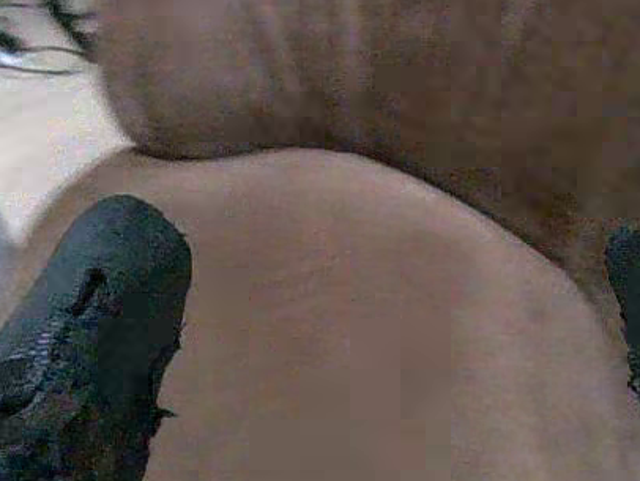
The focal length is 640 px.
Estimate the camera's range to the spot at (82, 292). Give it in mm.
75 mm
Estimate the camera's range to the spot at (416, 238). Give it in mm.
678 mm
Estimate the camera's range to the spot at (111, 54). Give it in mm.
724 mm
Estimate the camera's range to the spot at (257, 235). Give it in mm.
663 mm
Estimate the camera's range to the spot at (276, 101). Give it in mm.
778 mm
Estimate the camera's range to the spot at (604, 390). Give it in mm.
564 mm
